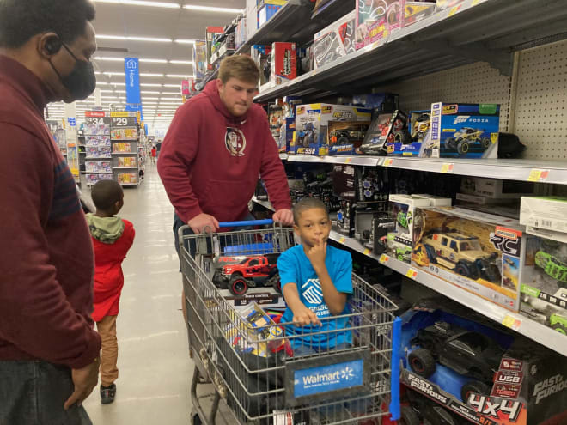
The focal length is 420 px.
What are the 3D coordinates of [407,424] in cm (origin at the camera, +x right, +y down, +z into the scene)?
(64, 109, 215)

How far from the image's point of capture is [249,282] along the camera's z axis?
206 centimetres

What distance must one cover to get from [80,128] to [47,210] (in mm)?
21680

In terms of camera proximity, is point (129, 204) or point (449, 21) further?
point (129, 204)

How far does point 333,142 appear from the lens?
300 centimetres

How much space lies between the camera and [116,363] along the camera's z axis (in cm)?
280

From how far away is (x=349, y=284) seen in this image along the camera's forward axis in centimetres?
175

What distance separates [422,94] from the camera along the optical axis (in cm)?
315

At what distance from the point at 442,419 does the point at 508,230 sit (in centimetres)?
102

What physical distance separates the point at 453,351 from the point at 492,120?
3.72 feet

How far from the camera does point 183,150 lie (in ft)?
7.84

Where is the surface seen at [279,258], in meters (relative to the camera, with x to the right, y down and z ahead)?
(-0.02, 0.20, 1.82)

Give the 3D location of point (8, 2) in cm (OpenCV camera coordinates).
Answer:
(-64, -49, 98)

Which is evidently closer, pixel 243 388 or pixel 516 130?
pixel 243 388

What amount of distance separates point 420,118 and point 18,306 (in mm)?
2100

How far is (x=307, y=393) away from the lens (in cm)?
128

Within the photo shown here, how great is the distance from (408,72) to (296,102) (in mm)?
1091

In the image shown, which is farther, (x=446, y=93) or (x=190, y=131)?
(x=446, y=93)

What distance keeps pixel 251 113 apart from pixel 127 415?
1937mm

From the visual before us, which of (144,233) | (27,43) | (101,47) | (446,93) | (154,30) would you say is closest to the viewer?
(27,43)

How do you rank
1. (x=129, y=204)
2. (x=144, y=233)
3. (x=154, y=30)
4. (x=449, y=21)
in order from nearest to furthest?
(x=449, y=21) < (x=144, y=233) < (x=129, y=204) < (x=154, y=30)

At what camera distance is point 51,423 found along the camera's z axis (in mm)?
1131

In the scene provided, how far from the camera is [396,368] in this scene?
139cm
